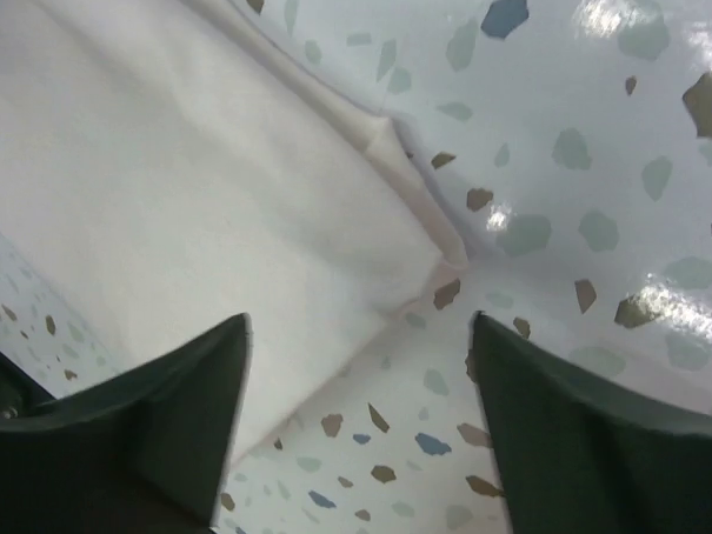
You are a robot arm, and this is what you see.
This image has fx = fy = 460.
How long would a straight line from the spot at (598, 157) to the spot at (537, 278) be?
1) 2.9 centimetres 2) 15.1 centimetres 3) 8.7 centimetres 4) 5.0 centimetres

4)

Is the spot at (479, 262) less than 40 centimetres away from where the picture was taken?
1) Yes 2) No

1)

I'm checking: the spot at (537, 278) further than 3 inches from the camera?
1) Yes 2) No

1)

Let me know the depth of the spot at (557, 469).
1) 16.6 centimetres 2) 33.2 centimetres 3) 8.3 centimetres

3)

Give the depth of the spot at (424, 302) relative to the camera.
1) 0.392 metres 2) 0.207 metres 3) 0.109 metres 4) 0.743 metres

2)

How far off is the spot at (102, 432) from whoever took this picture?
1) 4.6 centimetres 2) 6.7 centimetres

2)

